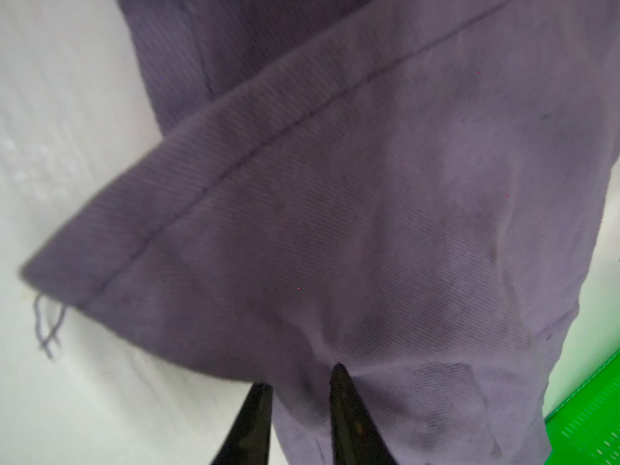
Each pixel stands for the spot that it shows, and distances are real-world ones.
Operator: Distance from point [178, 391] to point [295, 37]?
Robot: about 10.6 centimetres
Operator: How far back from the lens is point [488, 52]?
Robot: about 8.2 centimetres
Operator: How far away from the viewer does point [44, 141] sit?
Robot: about 5.1 centimetres
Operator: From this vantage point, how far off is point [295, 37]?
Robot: about 6.4 centimetres
